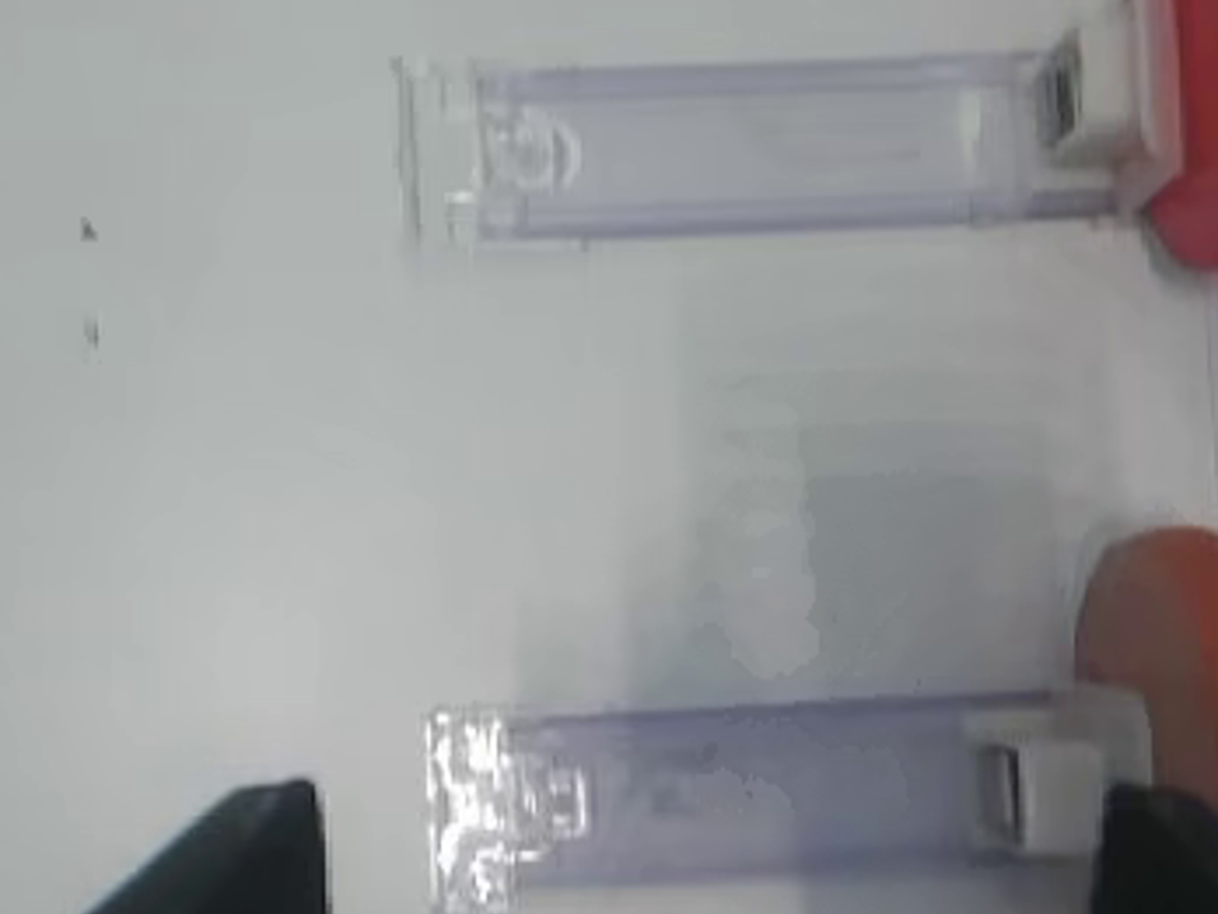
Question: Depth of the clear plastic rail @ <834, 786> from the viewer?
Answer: The z-distance from the camera to the clear plastic rail @ <834, 786> is 34.2 centimetres.

